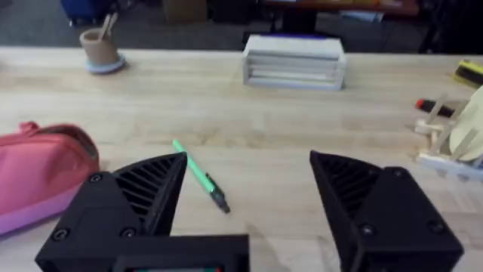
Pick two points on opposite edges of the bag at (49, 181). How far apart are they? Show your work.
Real span ~ 10.1 cm
Edge pixels: (49, 125), (49, 216)
Span in pixels = 216 - 125 = 91 px
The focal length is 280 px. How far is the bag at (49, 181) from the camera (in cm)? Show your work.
Distance = focal length * real span / span in pixels = 280 * 10.1 / 91 = 31.1 cm
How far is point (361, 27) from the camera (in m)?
2.908
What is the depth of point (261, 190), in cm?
34.4
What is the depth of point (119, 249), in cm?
9.6
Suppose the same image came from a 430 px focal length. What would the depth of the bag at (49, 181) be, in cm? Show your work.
Distance = focal length * real span / span in pixels = 430 * 10.1 / 91 = 47.7 cm
